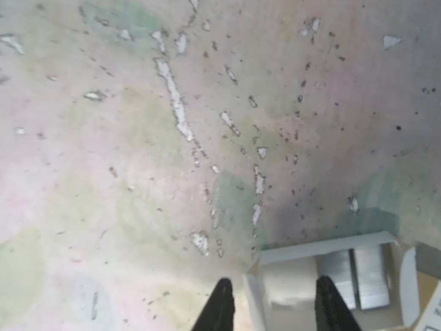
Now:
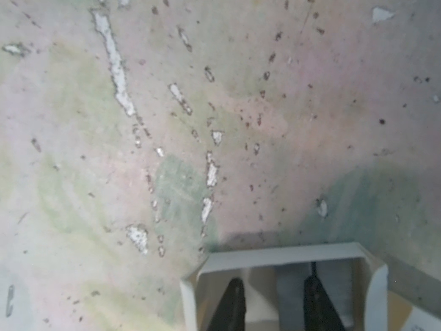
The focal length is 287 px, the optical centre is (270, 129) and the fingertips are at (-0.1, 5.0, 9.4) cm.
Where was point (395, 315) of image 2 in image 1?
[424, 289]
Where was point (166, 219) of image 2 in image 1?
[223, 225]
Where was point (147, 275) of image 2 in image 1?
[209, 274]
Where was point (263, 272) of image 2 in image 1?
[307, 262]
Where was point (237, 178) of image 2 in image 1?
[280, 185]
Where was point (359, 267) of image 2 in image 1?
[390, 251]
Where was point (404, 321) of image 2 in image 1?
[432, 294]
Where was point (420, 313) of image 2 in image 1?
out of view
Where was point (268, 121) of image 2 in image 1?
[303, 135]
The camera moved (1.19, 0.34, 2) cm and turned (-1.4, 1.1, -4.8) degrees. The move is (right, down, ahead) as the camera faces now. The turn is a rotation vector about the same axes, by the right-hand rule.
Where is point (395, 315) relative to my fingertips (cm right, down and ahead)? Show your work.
In image 1: (424, 289)
Lens distortion: small
Corrected for the turn = (424, 289) rotated by (1.4, -1.1, 4.8) degrees = (402, 290)
Shift in y = 290 - 315 = -25 px
Pixels from centre = 290 - 129 = 161 px
Depth = (focal length * move down - pixels from centre * move ahead) / shift = (287 * 0.34 - 161 * 2) / (-25) = (97.58 - 322) / (-25) = -224.42 / (-25) = 9.0 cm
Right of the camera ≈ 3.9 cm
Down from the camera ≈ 5.4 cm
From the fingertips = (right, down, depth) - fingertips = (3.9, 5.4, 9.0) - (-0.1, 5.0, 9.4) = (4.0, 0.4, -0.4) cm
Would closing now pinch that exact spot? maybe
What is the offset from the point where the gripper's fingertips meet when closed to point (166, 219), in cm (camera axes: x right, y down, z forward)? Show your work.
In image 1: (223, 225)
Lens distortion: small
Corrected for the turn = (223, 225) rotated by (1.4, -1.1, 4.8) degrees = (210, 213)
Shift in x = 210 - 166 = 44 px
Pixels from centre = 210 - 270 = -60 px
Depth = (focal length * move right - pixels from centre * move ahead) / shift = (287 * 1.19 - (-60) * 2) / 44 = (341.53 - (-120)) / 44 = 461.53 / 44 = 10.5 cm
Right of the camera ≈ -3.8 cm
Down from the camera ≈ 3.1 cm
From the fingertips = (right, down, depth) - fingertips = (-3.8, 3.1, 10.5) - (-0.1, 5.0, 9.4) = (-3.7, -1.9, 1.1) cm
Would closing now pinch that exact spot? no
